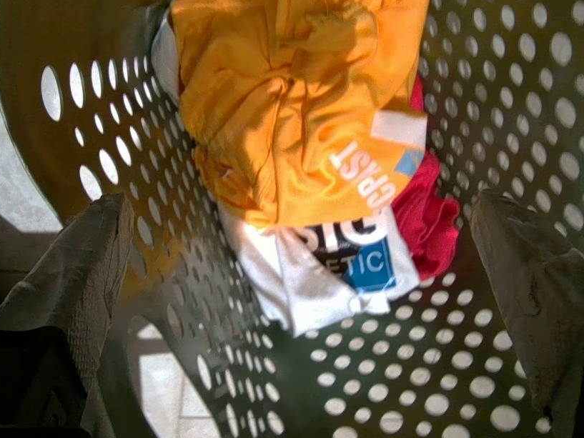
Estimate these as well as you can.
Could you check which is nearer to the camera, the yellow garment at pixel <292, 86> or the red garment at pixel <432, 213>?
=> The yellow garment
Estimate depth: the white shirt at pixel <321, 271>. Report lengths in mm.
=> ~411 mm
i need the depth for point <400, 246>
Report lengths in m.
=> ~0.432 m
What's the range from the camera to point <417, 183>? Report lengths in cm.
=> ~44.8 cm
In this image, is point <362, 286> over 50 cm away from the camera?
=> No
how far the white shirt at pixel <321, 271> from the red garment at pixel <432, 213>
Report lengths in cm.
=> ~13.1 cm
